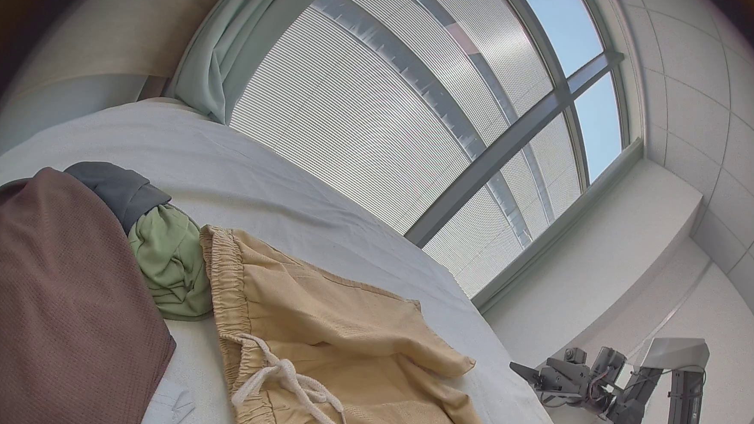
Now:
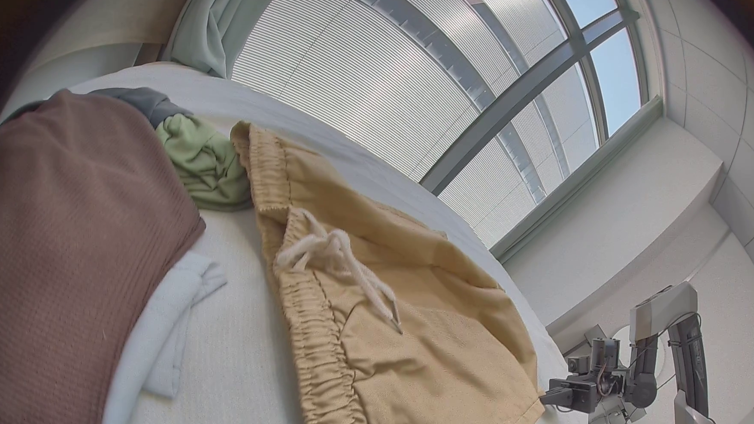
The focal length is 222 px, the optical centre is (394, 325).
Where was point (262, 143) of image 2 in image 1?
[223, 260]
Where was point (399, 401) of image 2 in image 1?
out of view
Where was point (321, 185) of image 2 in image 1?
[275, 308]
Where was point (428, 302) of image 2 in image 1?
[383, 397]
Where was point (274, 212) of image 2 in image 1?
[232, 338]
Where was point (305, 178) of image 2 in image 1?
[261, 300]
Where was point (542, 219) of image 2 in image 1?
[524, 268]
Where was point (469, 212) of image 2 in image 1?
[453, 262]
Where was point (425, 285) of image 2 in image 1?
[382, 377]
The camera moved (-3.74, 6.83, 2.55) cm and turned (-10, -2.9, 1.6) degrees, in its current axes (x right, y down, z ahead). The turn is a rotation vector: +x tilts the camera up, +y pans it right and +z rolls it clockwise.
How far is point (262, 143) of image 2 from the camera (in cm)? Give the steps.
Match in image 1: (223, 260)
Lens distortion: too large to triangulate
Depth ≈ 13.3 cm
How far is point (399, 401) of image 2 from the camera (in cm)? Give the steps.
Match in image 1: out of view, so can't triangulate
Depth ≈ 12.6 cm
